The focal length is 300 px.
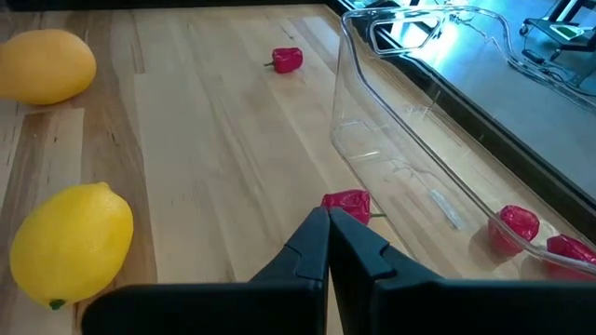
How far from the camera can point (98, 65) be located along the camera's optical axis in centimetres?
32.4

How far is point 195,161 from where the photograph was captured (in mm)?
251

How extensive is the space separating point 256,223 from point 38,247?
12.0 centimetres

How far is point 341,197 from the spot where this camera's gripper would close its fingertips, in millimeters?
110

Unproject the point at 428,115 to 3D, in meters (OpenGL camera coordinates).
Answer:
(0.140, 0.060, -0.341)

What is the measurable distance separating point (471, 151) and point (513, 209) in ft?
0.320

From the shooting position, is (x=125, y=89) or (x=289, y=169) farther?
(x=125, y=89)

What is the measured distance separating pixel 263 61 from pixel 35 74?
0.720 feet

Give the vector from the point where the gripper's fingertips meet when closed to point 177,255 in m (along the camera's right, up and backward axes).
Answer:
(-0.093, -0.038, -0.087)

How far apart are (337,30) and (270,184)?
0.326 meters

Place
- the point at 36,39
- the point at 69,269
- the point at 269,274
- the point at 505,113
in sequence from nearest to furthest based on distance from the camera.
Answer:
the point at 269,274 < the point at 69,269 < the point at 36,39 < the point at 505,113

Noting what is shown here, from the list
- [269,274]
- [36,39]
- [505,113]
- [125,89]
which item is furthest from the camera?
[505,113]

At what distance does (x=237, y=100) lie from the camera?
31.5 cm

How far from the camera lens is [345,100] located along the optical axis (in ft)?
1.120

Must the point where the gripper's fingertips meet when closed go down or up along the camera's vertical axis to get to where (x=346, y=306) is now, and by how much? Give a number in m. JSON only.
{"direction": "down", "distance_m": 0.017}

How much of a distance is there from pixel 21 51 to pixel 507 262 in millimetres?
408

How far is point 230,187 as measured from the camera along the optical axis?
0.238m

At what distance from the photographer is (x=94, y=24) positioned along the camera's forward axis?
15.07 inches

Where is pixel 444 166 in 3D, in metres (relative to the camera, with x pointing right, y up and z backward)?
(0.133, 0.003, -0.288)

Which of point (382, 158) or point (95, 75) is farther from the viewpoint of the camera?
point (95, 75)

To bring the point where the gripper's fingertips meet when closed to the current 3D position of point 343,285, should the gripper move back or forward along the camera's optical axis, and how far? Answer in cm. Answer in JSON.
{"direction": "back", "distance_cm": 2.7}

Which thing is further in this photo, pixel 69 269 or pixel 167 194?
pixel 167 194

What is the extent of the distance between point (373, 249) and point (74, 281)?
0.156m

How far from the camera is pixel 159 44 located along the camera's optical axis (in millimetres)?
371

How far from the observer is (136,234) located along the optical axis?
0.201 m

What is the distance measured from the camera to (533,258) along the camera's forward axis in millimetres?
227

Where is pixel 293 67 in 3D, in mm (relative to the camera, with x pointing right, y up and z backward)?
(-13, 121, -361)
